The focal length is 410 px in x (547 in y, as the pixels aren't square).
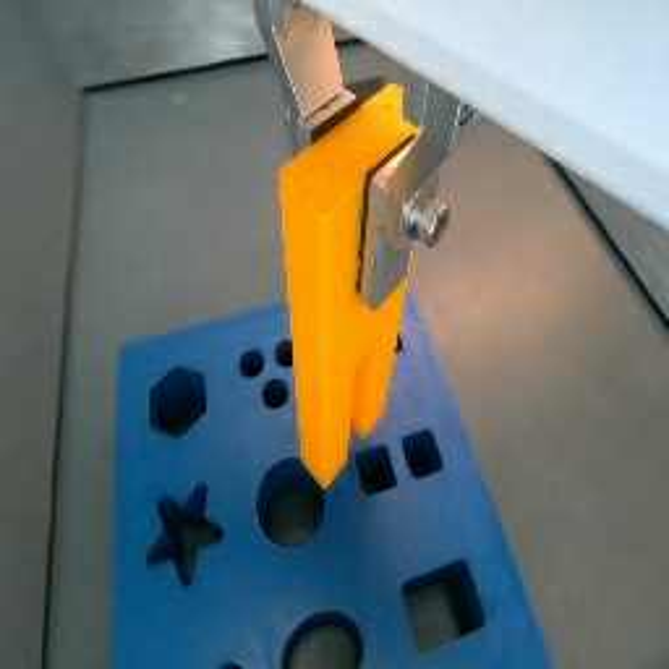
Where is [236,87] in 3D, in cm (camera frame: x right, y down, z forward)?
(-11.9, -24.8, 53.9)

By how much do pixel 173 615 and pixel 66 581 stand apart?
0.107m

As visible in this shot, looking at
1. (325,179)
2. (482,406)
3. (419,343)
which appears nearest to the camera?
(325,179)

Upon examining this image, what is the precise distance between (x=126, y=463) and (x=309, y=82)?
224mm

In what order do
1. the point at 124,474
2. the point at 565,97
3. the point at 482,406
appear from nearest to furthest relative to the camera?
the point at 565,97 → the point at 124,474 → the point at 482,406

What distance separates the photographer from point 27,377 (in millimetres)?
317

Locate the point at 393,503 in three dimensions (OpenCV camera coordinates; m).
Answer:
(0.042, 0.078, 0.256)

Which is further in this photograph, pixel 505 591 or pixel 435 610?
pixel 435 610

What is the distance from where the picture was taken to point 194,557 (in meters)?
0.282

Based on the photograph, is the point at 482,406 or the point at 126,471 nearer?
the point at 126,471

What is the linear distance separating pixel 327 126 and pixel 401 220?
0.034 meters

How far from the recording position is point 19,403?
0.996ft

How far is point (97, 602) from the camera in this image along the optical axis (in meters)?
0.273

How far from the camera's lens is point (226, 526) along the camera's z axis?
9.78 inches

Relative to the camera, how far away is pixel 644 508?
1.006ft

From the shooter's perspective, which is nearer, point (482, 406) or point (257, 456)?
point (257, 456)

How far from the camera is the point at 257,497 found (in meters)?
0.258

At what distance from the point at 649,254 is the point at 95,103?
25.50 inches

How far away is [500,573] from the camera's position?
0.239 metres

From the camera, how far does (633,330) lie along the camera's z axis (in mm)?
378

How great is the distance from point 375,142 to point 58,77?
0.535m

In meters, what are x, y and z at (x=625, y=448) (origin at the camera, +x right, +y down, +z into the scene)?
(0.242, 0.067, 0.327)

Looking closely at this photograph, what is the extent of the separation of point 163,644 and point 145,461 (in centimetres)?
8.4
